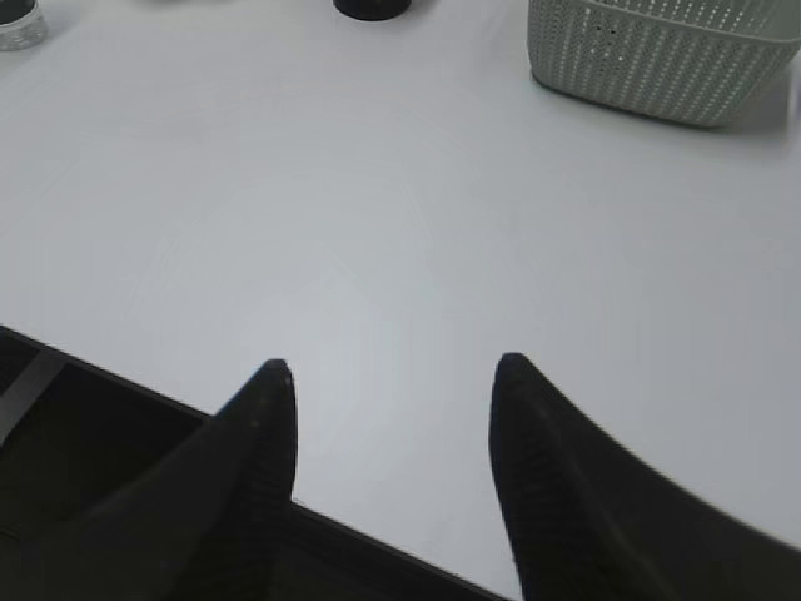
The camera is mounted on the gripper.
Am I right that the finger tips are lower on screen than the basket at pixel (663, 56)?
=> Yes.
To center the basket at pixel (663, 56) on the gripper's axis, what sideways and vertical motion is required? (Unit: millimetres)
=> Right 193 millimetres / up 34 millimetres.
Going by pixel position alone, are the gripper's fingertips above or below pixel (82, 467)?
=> Above.
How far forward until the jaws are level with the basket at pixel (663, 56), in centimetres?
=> About 35.3 centimetres.
